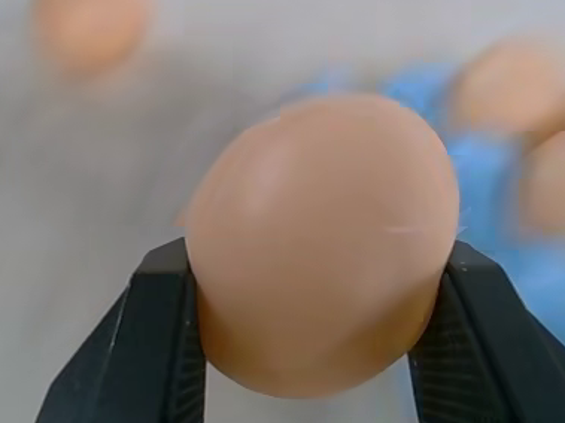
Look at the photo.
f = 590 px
Q1. What depth does the camera see point (x=263, y=264) at? Answer in a sentence.
A1. The camera sees point (x=263, y=264) at a depth of 7.4 centimetres.

Q2. Looking at this photo, is point (x=345, y=113) or point (x=553, y=106) farther from where the picture was taken? Answer in a sentence.
A2. Measured from the camera, the farther of point (x=345, y=113) and point (x=553, y=106) is point (x=553, y=106).

Q3. In the actual world, point (x=263, y=264) is how far from point (x=547, y=136)? Answer in a sentence.
A3. The vector from point (x=263, y=264) to point (x=547, y=136) has a length of 13.9 centimetres.

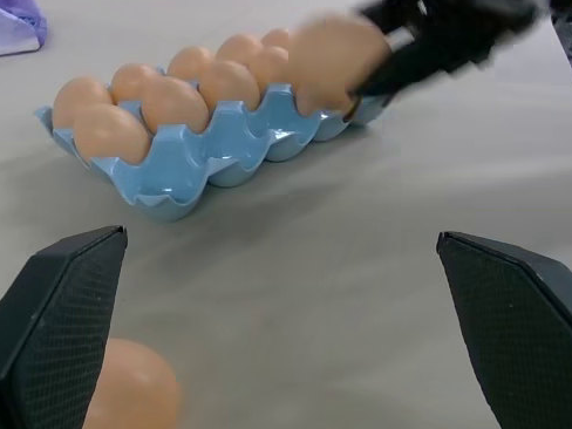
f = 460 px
Q4. What depth does the camera see point (x=93, y=94) at? Answer in a sentence.
A4. The camera sees point (x=93, y=94) at a depth of 27.0 centimetres.

Q5. Looking at this photo, is point (x=381, y=48) or point (x=295, y=331) farther from where the picture was taken? Answer in a sentence.
A5. Measured from the camera, the farther of point (x=381, y=48) and point (x=295, y=331) is point (x=381, y=48).

Q6. In the actual world, point (x=381, y=48) is how far from point (x=93, y=94)? Answer in a sentence.
A6. The vector from point (x=381, y=48) to point (x=93, y=94) has a length of 17.2 centimetres.

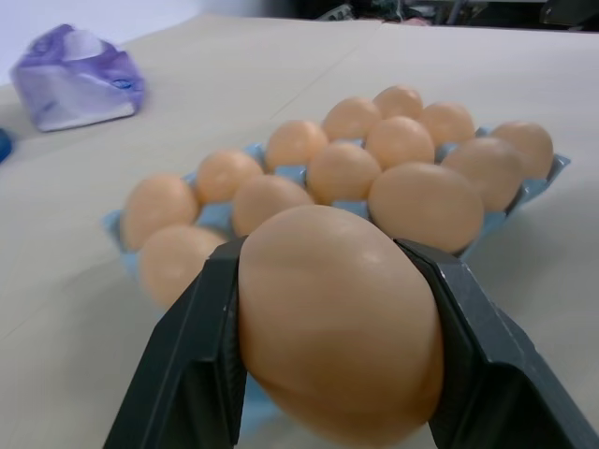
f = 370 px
Q7. What depth does the camera see point (x=442, y=357) at? Answer in a sentence.
A7. The camera sees point (x=442, y=357) at a depth of 6.7 centimetres.

Q8. Looking at this photo, is point (x=378, y=153) or point (x=250, y=331) farther from where the picture was taken? Answer in a sentence.
A8. Measured from the camera, the farther of point (x=378, y=153) and point (x=250, y=331) is point (x=378, y=153).

Q9. In the actual world, point (x=250, y=331) is how far from point (x=442, y=357)? Answer in a sentence.
A9. The vector from point (x=250, y=331) to point (x=442, y=357) has a length of 3.6 centimetres.

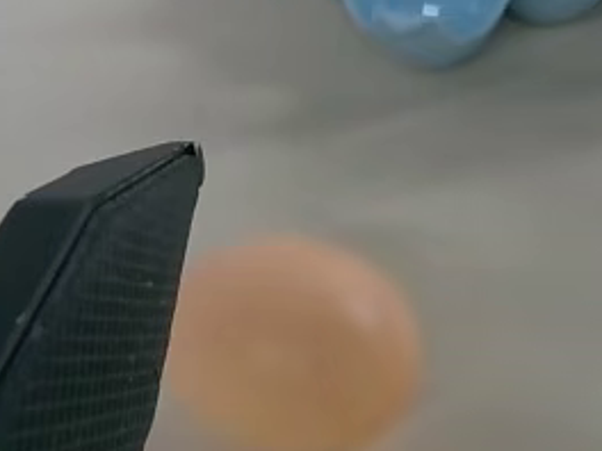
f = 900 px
Q10. What depth does the camera see point (x=151, y=292) at? Answer in a sentence.
A10. The camera sees point (x=151, y=292) at a depth of 9.1 centimetres.

Q11. Looking at this photo, is point (x=377, y=363) or point (x=12, y=276) farther from where the picture was taken? Answer in a sentence.
A11. Measured from the camera, the farther of point (x=377, y=363) and point (x=12, y=276) is point (x=377, y=363).

Q12. In the actual world, point (x=377, y=363) is how far from point (x=322, y=361)? Answer in a sentence.
A12. The vector from point (x=377, y=363) to point (x=322, y=361) has a length of 0.9 centimetres.

